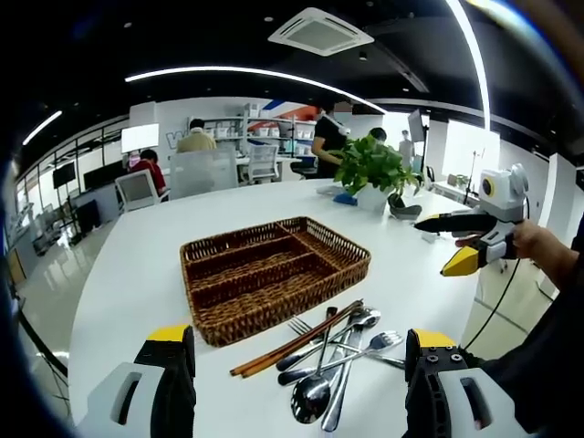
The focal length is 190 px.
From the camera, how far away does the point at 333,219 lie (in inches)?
27.21

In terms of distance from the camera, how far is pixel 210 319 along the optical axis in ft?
0.865

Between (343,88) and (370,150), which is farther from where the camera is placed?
(343,88)

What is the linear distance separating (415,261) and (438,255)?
0.123 m

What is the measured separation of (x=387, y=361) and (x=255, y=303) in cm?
23.7

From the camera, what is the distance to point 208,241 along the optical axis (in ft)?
1.356

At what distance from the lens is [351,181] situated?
0.769m

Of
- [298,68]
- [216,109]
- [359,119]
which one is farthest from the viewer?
[359,119]

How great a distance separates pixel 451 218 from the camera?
0.213 meters

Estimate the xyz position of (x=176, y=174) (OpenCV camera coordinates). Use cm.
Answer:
(-78.4, -37.3, 97.4)

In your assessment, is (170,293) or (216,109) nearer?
(170,293)

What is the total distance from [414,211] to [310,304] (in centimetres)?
61.8

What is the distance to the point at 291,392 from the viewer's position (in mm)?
179

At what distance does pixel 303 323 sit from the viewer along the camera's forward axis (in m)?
0.283

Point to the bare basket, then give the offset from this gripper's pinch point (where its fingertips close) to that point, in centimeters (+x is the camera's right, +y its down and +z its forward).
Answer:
(274, 274), offset (-5.0, 2.4, 22.9)

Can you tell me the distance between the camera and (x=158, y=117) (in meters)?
2.700

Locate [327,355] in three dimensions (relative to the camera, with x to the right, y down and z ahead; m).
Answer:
(0.035, 0.171, 0.233)

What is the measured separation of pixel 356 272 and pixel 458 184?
14.639 ft
